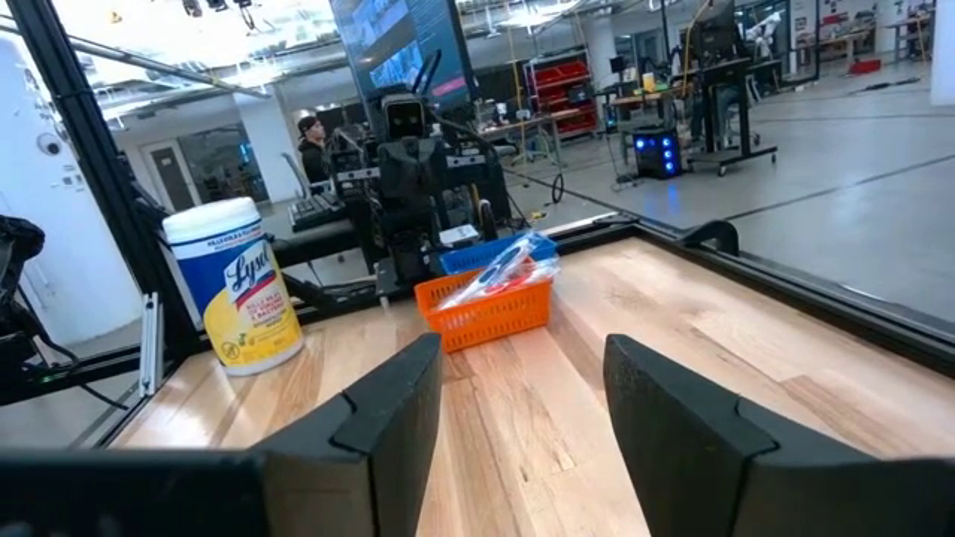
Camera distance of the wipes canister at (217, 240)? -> I'd say 55.7 cm.
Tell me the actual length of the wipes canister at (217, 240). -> Around 21.1 cm long.
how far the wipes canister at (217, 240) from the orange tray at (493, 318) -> roughly 33.0 cm
